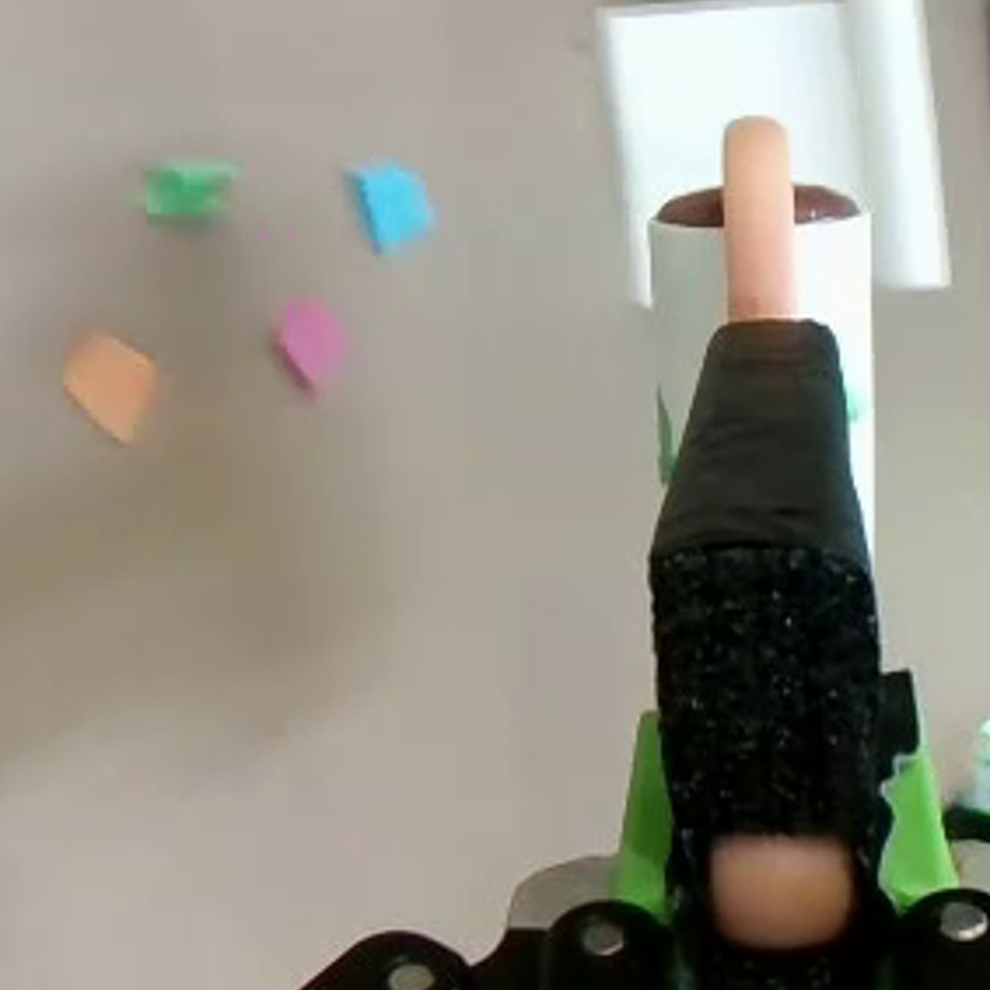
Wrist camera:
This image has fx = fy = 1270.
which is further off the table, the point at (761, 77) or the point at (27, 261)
The point at (761, 77) is higher.

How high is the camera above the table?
The camera is at 254mm.

